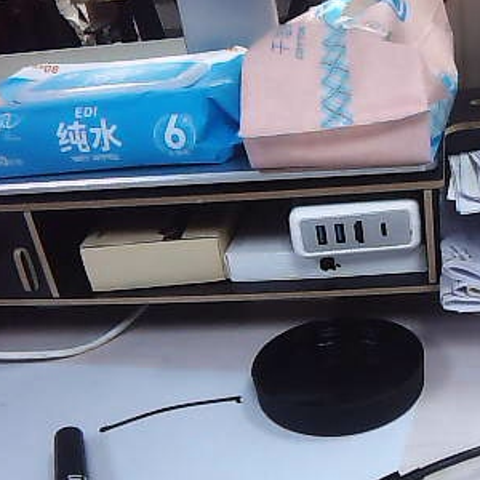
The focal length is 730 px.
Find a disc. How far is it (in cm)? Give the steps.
Location: (338, 376)
Edges: (252, 377), (423, 377)
Apparent span = 423 - 252 = 171 px
True span ≈ 9.8 cm
Depth = focal length × true span / apparent span = 730 × 9.8 / 171 = 41.8 cm
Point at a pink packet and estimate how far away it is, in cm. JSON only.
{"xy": [349, 72], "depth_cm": 40.3}
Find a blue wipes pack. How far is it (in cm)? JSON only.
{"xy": [87, 119], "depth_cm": 42.4}
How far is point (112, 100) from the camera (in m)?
0.425
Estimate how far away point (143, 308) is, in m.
0.532
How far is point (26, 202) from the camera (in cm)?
44.0
